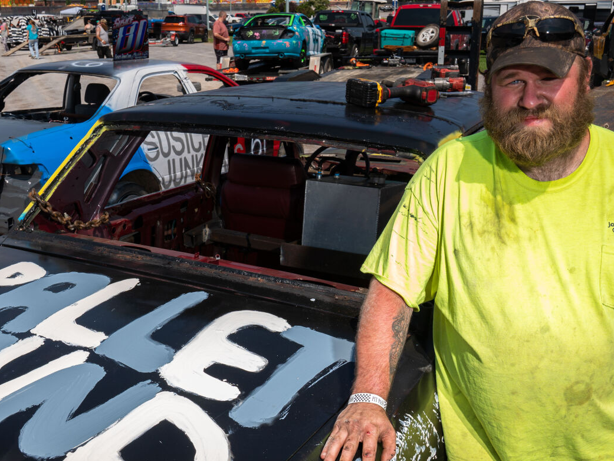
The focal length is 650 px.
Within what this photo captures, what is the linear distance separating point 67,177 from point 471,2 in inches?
371

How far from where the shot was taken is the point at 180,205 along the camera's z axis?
3730 millimetres

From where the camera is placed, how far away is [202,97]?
127 inches

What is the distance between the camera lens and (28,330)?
2136mm

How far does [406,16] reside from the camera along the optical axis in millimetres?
21422

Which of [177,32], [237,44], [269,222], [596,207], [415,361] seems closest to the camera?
[596,207]

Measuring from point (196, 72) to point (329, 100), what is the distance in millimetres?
4613

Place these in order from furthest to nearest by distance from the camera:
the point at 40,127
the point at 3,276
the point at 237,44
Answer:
1. the point at 237,44
2. the point at 40,127
3. the point at 3,276

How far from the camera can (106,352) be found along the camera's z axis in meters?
2.01

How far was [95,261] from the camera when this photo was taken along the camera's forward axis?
262 centimetres

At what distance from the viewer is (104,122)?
10.2 feet

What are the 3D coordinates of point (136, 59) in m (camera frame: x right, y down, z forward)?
(-1.84, -1.84, 7.06)

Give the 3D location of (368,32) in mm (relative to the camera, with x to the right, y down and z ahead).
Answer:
(2322, -7456, 25123)

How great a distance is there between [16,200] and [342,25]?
2107 cm

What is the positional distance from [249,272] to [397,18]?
67.1ft

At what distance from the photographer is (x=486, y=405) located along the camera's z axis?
165 centimetres

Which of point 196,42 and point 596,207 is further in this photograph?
point 196,42

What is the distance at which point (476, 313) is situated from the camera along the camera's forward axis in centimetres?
162

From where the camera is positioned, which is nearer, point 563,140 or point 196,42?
point 563,140

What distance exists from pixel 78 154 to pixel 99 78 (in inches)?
166

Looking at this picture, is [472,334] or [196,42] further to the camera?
[196,42]

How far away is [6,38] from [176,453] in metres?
33.2

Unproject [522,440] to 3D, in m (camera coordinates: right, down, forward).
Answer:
(0.54, 0.52, 1.63)
